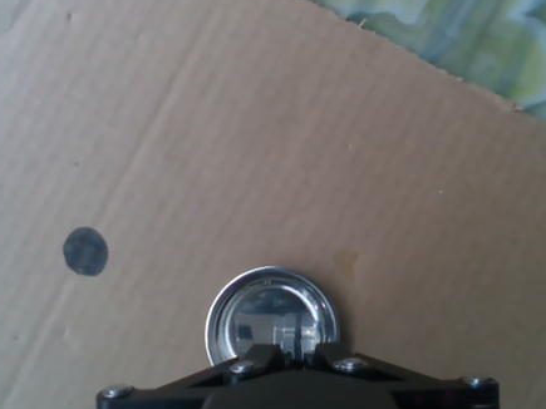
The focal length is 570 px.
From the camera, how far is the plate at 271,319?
about 0.26 meters
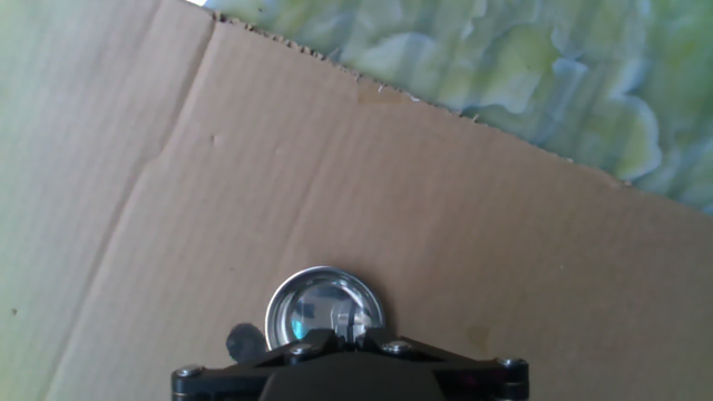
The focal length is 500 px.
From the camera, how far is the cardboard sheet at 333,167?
about 0.26 meters
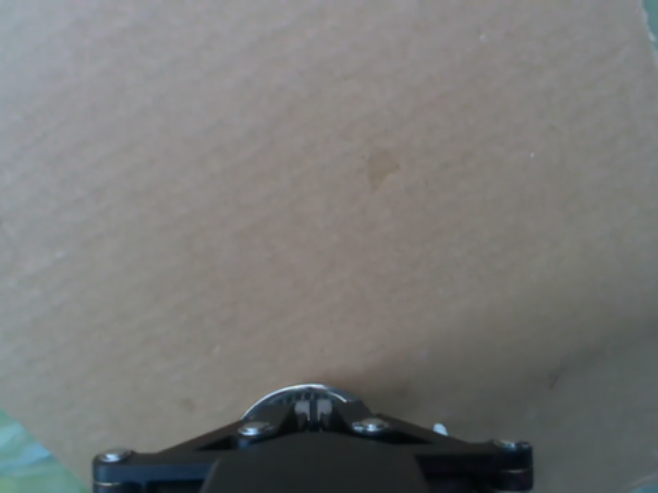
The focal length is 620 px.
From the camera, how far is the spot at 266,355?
about 0.26 meters
